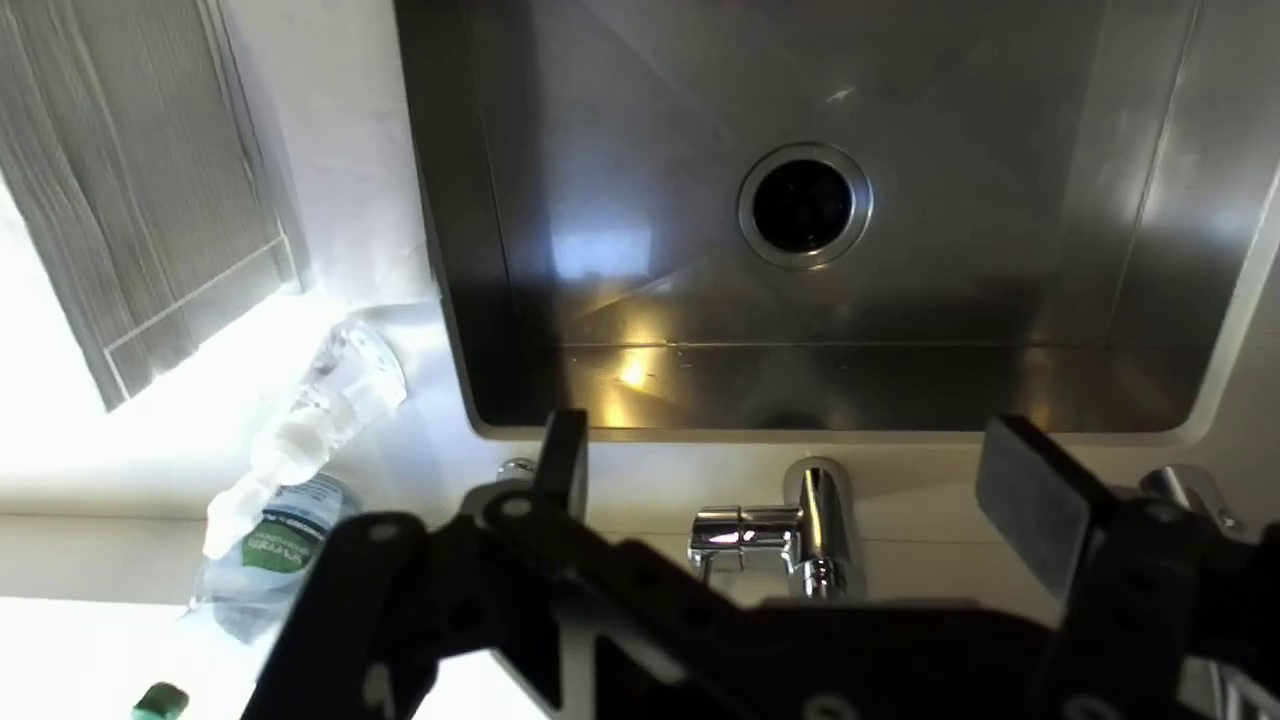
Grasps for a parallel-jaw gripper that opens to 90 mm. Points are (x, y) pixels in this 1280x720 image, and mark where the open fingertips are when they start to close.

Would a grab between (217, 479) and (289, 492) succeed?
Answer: Yes

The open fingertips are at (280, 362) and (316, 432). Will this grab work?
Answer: No

